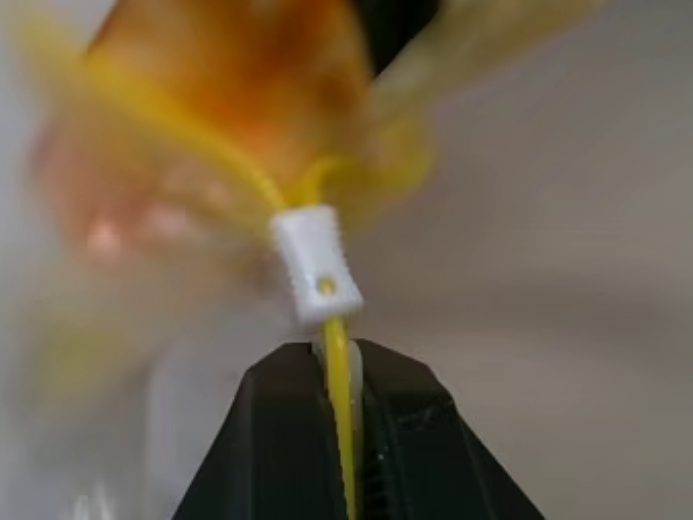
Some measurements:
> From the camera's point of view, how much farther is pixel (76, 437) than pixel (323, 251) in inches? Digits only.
2.3
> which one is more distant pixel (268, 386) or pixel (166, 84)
pixel (166, 84)
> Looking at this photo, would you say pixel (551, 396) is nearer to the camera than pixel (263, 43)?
no
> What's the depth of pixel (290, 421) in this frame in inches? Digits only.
2.9
